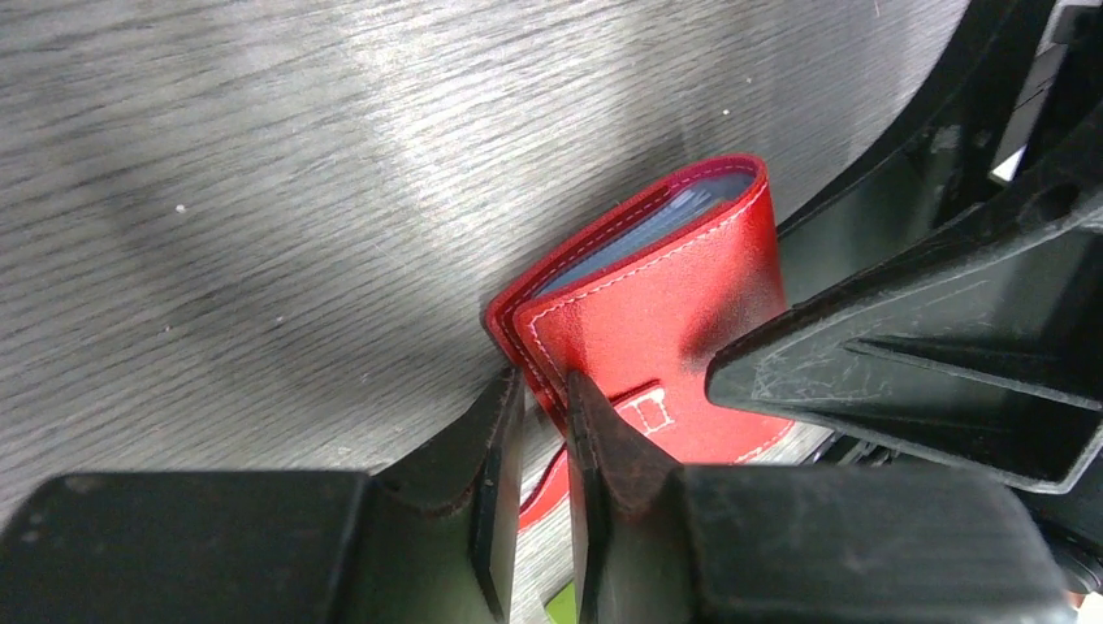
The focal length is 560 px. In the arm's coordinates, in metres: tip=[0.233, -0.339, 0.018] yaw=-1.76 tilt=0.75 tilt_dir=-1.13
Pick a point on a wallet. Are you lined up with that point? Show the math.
Wallet: at (649, 291)
Where the gripper would land if it went straight down: (539, 382)
Error right in the picture ≈ 0.020 m
Error up in the picture ≈ 0.026 m
Picture right, in the arm's axes = (cos(yaw), sin(yaw)) = (cos(-1.76), sin(-1.76)) = (-0.188, -0.982)
Picture up, in the arm's axes = (-sin(yaw), cos(yaw)) = (0.982, -0.188)
Move = error right * picture right + error up * picture up = 0.020 * (-0.188, -0.982) + 0.026 * (0.982, -0.188) = (0.022, -0.025) m
Goal = tip + move = (0.233, -0.339) + (0.022, -0.025) = (0.255, -0.364) m
Distance to move = sqrt(0.022^2 + (-0.025)^2) = 0.033 m
Lined up (within 0.02 m)? 0.033 >= 0.02, so no
